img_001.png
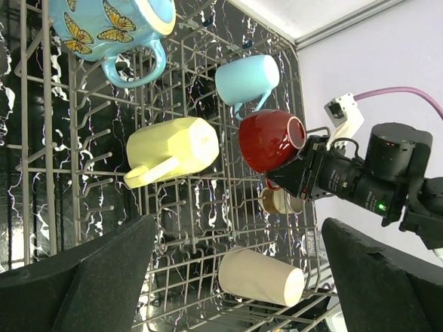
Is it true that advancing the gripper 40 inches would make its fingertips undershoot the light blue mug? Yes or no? no
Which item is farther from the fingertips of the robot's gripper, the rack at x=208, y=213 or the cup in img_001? rack
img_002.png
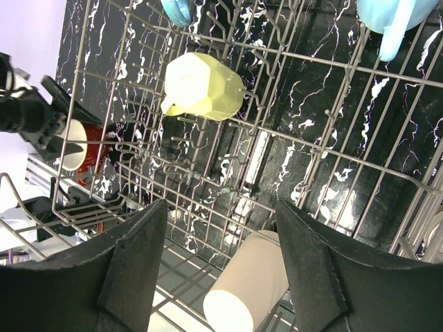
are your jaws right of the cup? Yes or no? no
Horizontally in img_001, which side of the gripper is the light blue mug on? right
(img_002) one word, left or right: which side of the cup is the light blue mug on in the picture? right
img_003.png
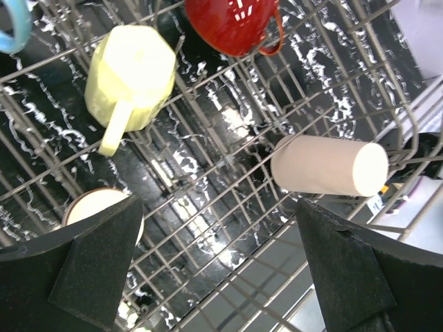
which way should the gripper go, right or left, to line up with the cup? left
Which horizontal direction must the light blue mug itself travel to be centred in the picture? right
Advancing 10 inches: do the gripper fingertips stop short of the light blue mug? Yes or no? no
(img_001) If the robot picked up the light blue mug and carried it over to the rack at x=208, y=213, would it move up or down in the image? down
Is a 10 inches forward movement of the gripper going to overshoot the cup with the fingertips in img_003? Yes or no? yes
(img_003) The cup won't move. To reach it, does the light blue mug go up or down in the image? down
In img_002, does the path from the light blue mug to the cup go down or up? down
